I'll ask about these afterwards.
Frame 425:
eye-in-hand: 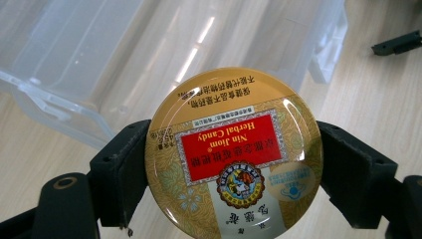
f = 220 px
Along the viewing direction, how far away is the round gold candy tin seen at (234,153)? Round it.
approximately 8 centimeters

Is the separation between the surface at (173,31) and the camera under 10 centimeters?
no

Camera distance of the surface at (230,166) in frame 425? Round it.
approximately 8 centimeters

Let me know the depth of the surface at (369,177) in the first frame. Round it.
approximately 7 centimeters

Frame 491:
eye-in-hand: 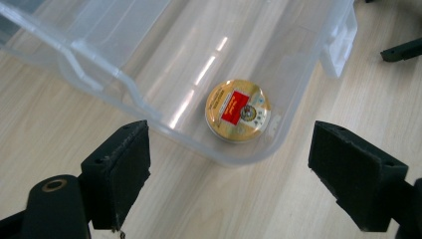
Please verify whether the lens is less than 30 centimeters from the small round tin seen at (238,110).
yes

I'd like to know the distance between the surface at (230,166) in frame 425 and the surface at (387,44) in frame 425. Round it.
approximately 26 centimeters

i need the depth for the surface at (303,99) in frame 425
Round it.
approximately 25 centimeters

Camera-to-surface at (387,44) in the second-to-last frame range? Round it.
approximately 23 centimeters

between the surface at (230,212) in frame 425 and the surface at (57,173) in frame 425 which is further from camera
the surface at (57,173) in frame 425

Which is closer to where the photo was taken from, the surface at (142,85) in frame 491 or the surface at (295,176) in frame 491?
the surface at (295,176) in frame 491

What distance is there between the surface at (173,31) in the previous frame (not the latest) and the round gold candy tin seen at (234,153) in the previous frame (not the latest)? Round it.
approximately 23 centimeters

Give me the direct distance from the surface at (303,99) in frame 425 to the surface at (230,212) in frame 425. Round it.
approximately 21 centimeters

